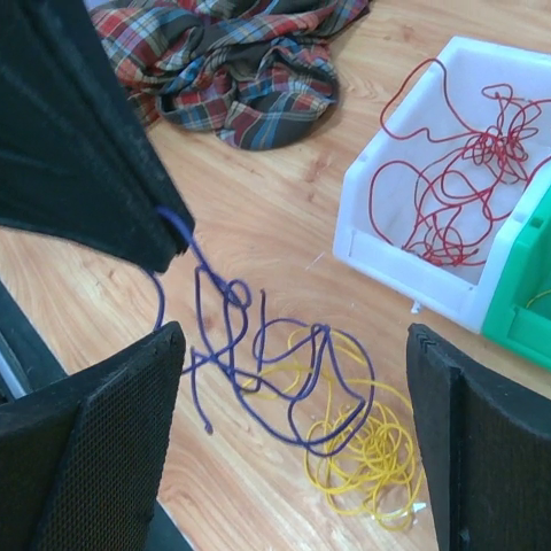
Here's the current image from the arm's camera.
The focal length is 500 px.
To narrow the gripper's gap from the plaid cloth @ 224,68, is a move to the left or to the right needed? left
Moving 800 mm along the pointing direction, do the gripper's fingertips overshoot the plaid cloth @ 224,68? yep
